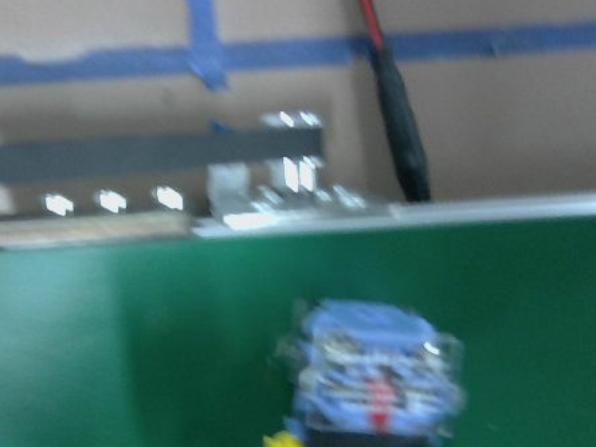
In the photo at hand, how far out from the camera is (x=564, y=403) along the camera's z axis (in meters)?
0.184

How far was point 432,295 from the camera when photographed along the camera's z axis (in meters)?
0.175

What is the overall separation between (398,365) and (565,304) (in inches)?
2.12

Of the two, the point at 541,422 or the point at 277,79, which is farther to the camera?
the point at 277,79

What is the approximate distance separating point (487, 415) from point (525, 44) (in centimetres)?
14.0

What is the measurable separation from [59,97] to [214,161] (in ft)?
0.234

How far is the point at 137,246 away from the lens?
0.545 ft

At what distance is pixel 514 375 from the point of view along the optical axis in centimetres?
18.1

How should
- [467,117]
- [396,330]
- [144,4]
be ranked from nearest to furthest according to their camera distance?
1. [396,330]
2. [144,4]
3. [467,117]

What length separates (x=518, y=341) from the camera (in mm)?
179

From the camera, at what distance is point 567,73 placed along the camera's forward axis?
0.809 feet

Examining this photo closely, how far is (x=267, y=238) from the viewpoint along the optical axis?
0.556ft

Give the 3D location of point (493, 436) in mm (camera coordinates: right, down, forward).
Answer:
(58, 63, 183)

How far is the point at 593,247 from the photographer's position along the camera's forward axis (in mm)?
177

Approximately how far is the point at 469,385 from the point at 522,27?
0.139m

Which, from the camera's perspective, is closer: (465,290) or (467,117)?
(465,290)

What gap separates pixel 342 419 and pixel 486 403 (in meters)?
0.050

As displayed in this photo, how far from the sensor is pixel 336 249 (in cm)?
17.2

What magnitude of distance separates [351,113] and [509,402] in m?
0.117

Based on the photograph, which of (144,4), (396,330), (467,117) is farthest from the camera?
(467,117)

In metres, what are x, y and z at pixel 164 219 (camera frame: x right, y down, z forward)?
(-0.036, -0.001, 0.167)

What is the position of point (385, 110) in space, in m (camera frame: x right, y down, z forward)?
(0.032, -0.042, 0.235)

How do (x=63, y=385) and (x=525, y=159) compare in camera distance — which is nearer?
(x=63, y=385)
